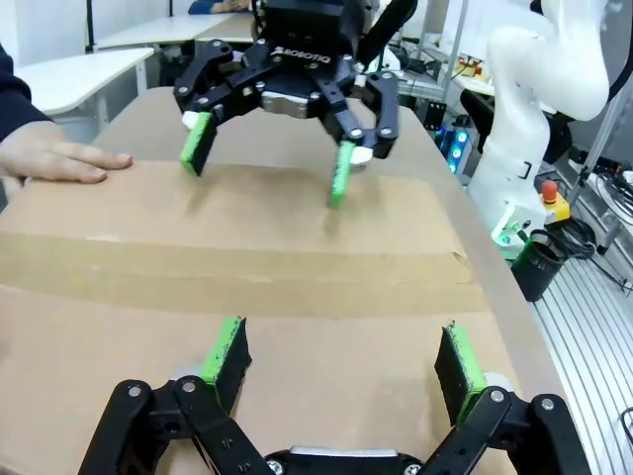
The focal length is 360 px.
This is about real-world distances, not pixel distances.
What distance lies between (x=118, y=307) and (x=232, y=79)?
142 mm

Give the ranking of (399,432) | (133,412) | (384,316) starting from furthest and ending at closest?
(384,316) → (399,432) → (133,412)

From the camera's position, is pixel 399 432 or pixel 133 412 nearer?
pixel 133 412

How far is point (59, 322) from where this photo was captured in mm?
154

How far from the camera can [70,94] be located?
2.348ft

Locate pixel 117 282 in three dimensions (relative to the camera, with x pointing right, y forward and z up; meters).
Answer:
(-0.116, 0.178, -0.015)

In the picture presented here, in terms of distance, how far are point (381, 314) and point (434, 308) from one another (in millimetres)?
29

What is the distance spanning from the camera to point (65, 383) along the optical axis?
12.9 cm

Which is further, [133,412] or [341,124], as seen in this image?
[341,124]

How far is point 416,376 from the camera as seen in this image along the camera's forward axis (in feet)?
0.480

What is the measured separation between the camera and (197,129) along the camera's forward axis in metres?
0.177

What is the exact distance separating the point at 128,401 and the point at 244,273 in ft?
0.348

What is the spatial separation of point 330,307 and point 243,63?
15.5 cm

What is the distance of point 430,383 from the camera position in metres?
0.143

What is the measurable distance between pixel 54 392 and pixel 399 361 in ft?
0.534

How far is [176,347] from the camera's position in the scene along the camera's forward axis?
151mm

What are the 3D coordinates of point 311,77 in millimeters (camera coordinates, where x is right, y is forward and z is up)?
(-7, 194, 105)

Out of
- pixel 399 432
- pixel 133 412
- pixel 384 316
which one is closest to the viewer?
pixel 133 412

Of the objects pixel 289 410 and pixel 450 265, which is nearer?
pixel 289 410

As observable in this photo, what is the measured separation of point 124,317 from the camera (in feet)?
0.531

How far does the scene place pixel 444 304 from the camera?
18.0 centimetres

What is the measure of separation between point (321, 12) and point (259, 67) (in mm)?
50

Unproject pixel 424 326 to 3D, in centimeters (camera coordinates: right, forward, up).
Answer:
(5.0, 16.9, -3.5)
